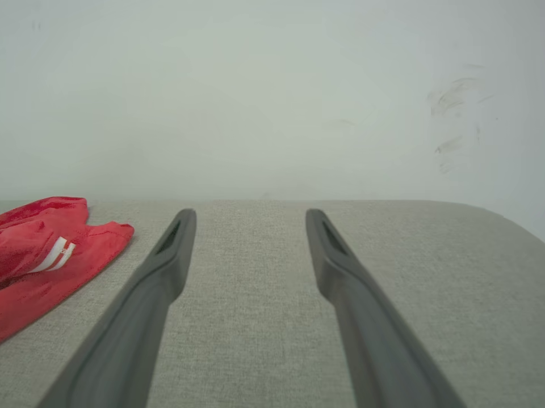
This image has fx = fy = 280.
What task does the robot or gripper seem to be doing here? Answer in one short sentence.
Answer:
It may be about to handle the cloth item on the left, but its jaws are open and empty, so the task isn't certain.
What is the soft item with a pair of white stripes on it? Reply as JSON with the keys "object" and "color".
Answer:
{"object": "piece of clothing or fabric", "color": "red"}
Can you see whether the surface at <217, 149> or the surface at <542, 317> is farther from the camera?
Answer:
The surface at <217, 149>.
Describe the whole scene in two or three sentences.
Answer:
Two dark grey gripper fingers reach over a wide, grey, fabric-like surface with nothing between them. A crumpled red cloth item lies at the left edge of the view. Behind the surface is a plain pale wall with some scuff marks on its right side.
